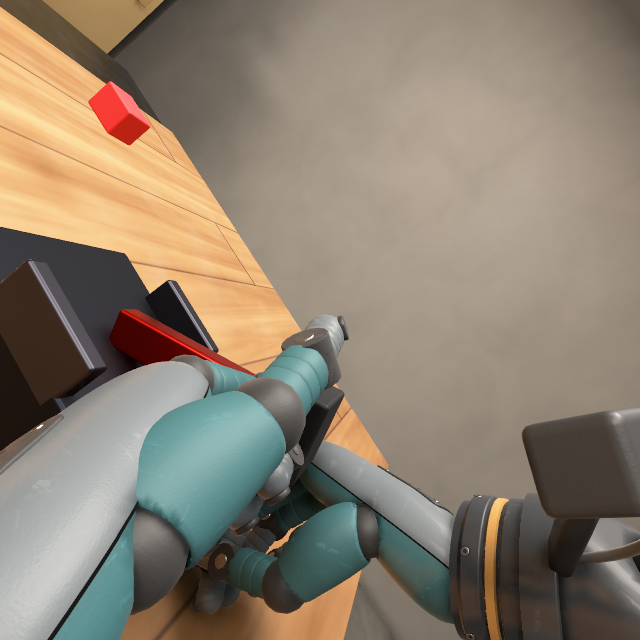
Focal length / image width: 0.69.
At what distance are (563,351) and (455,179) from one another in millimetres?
891

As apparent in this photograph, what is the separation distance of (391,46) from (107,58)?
4.407 ft

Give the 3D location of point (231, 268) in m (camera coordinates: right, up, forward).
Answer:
(-0.126, 0.073, 0.641)

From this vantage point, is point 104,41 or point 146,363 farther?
point 104,41

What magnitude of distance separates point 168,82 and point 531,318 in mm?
2157

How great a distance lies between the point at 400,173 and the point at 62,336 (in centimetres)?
209.8

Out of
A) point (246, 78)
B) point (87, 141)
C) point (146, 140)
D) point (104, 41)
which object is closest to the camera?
point (87, 141)

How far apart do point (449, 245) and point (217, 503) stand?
208.3 cm

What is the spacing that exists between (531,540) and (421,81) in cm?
227.9

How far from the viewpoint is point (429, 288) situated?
207.2 cm

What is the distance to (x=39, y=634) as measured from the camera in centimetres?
6.2

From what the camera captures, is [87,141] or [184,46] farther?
[184,46]

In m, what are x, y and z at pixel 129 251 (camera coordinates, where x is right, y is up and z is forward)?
(-0.173, 0.062, 0.411)

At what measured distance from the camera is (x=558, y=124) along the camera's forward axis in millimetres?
1945

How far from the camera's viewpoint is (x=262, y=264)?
7.407ft

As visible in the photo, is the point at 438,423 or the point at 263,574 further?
the point at 438,423

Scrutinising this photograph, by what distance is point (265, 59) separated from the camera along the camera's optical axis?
7.380 feet

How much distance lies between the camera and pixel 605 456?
97 millimetres

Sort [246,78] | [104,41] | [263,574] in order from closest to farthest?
1. [263,574]
2. [104,41]
3. [246,78]

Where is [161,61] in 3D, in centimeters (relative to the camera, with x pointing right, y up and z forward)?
(-83.5, 136.2, 238.2)

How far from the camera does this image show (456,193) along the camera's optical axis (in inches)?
80.43

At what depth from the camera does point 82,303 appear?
225 millimetres

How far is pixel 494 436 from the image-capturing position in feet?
6.596
